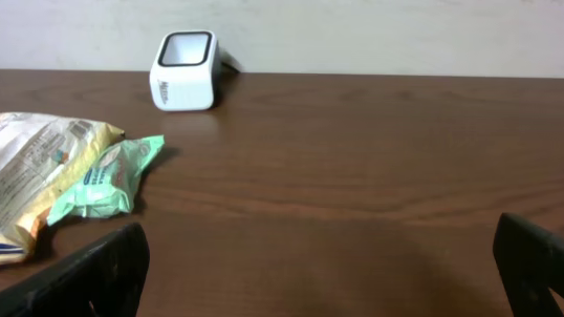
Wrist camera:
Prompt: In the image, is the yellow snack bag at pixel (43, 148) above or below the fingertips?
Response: Above

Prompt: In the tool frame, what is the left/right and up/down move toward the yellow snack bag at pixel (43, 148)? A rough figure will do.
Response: Left by 269 millimetres, down by 86 millimetres

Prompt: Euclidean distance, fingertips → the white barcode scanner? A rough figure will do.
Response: 431 millimetres

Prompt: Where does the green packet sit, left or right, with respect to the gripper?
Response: Left

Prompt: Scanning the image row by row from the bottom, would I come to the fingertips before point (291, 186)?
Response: Yes

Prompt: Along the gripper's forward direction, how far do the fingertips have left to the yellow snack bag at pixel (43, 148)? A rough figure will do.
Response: 220 millimetres

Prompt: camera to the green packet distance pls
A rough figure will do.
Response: 304 millimetres

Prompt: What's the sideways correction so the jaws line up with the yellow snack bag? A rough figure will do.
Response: Left by 269 millimetres

